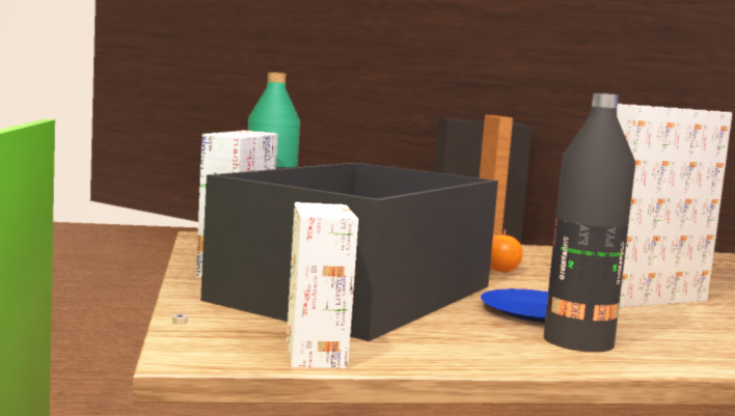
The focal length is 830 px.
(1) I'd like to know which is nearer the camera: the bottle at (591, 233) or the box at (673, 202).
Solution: The bottle is nearer.
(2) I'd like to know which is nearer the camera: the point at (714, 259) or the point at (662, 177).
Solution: The point at (662, 177) is nearer.
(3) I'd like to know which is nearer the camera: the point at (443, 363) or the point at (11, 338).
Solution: The point at (443, 363) is nearer.
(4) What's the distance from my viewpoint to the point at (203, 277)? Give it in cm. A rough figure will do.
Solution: 111 centimeters from the camera.
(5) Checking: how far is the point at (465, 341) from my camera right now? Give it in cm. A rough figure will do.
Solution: It's roughly 102 centimeters from the lens.
